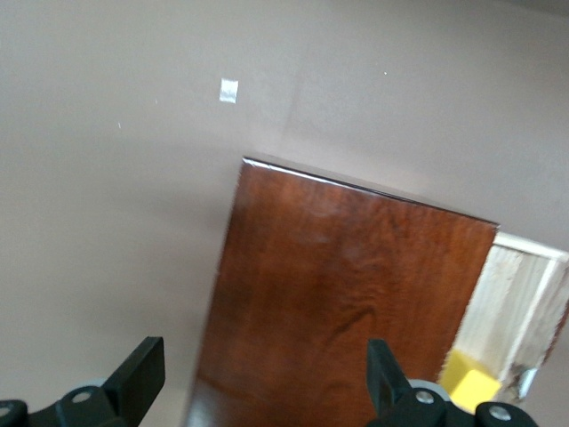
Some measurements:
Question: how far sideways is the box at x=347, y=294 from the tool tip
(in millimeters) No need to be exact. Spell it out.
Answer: Right: sixty-nine millimetres

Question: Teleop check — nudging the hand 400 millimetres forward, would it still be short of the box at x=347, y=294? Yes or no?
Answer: No

